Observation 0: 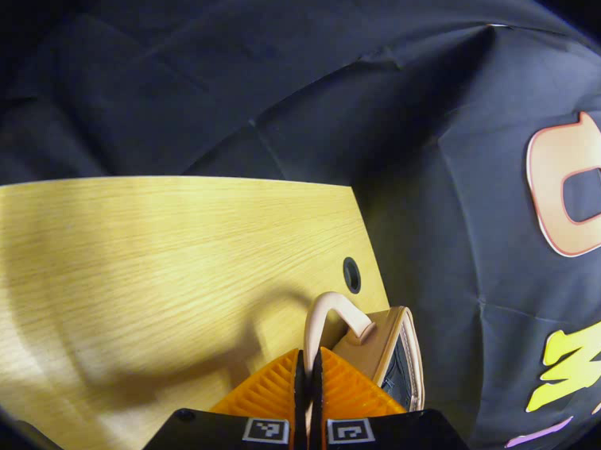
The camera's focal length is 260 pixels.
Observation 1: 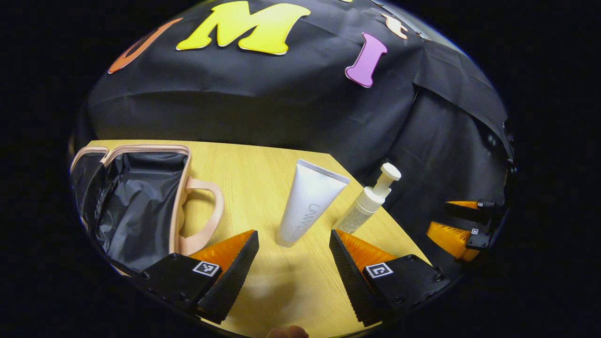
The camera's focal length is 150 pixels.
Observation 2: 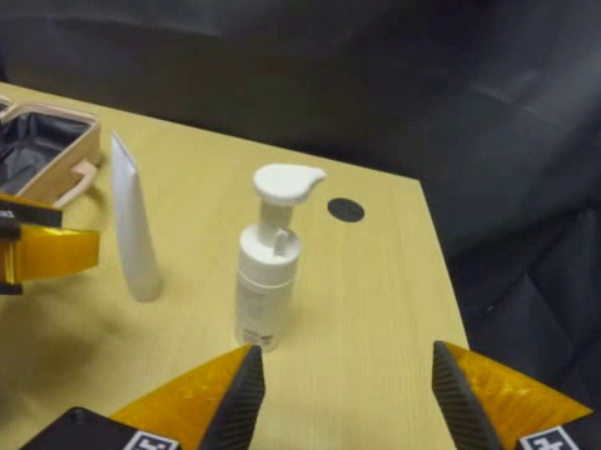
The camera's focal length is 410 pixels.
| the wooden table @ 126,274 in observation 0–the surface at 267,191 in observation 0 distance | 14.7 cm |
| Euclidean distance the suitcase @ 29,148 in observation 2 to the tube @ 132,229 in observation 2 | 37.4 cm |
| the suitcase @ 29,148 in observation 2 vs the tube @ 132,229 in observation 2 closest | The tube |
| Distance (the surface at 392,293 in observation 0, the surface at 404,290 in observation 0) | 2.2 cm |
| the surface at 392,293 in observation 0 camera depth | 41.4 cm |
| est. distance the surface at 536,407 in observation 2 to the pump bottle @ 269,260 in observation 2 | 21.7 cm |
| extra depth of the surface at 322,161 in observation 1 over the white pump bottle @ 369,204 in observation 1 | 32.6 cm |
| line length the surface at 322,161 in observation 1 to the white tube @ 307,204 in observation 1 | 40.3 cm |
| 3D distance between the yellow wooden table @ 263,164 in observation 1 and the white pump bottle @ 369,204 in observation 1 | 29.0 cm |
